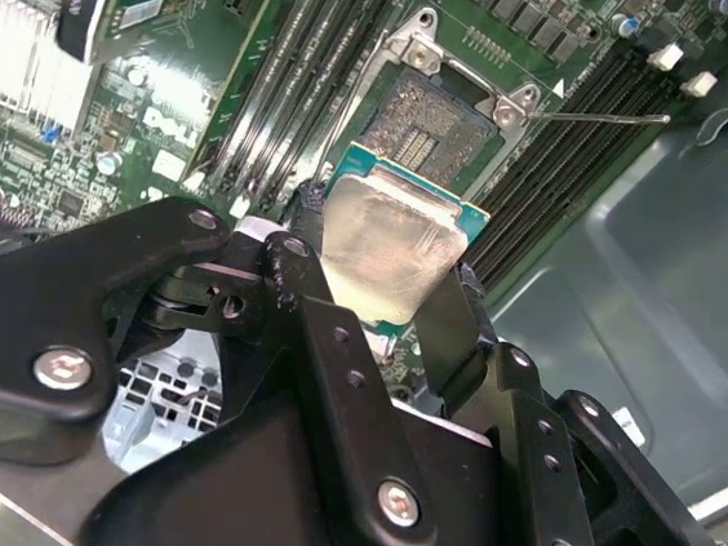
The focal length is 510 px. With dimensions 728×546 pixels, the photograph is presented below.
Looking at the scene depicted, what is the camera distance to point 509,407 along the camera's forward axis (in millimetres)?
97

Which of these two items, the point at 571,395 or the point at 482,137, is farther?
the point at 482,137

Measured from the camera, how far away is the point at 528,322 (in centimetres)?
26.2

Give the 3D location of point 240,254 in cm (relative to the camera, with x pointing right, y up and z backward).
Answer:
(-2.7, 0.4, -11.1)

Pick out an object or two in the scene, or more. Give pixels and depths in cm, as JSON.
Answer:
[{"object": "thin locking lever", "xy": [607, 119], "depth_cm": 23.1}, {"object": "cpu", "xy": [399, 247], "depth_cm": 14.5}]

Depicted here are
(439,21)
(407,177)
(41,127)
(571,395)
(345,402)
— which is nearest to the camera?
(345,402)

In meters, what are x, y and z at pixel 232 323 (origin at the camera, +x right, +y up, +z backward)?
(-0.027, -0.011, -0.106)

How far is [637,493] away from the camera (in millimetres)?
95

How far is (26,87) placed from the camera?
0.211 meters

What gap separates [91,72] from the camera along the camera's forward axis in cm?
20.7

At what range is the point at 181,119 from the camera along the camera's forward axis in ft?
0.753

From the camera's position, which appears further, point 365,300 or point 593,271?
point 593,271

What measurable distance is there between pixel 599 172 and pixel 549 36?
6.9 centimetres

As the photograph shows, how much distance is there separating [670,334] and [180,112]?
0.220 meters

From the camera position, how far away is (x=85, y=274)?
0.243ft

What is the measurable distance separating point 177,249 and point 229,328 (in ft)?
0.072

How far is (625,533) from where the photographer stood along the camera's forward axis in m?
0.094
